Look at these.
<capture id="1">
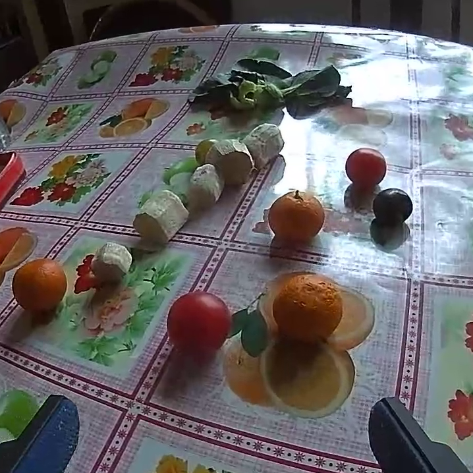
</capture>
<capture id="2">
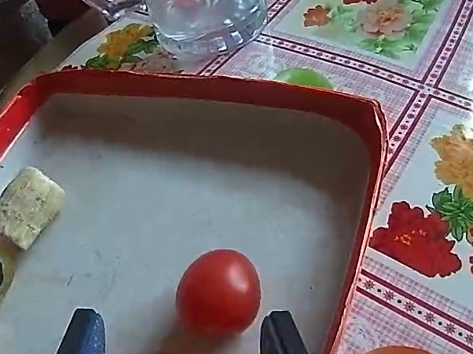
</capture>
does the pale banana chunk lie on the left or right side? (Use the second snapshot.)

left

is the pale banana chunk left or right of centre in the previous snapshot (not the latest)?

left

